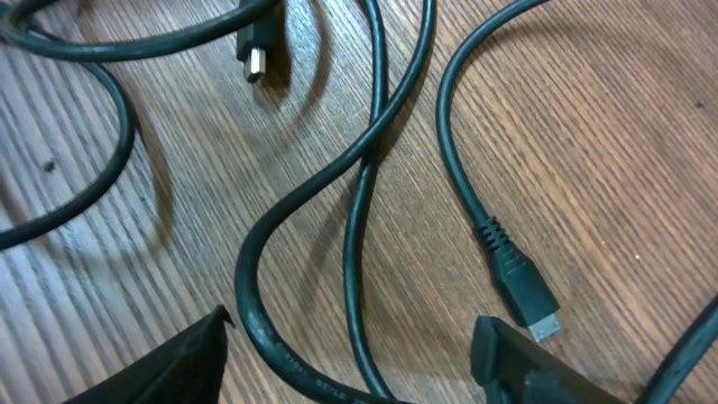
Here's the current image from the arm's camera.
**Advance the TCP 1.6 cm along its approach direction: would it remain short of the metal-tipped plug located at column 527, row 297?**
yep

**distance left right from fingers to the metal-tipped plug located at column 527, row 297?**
right by 5.9 cm

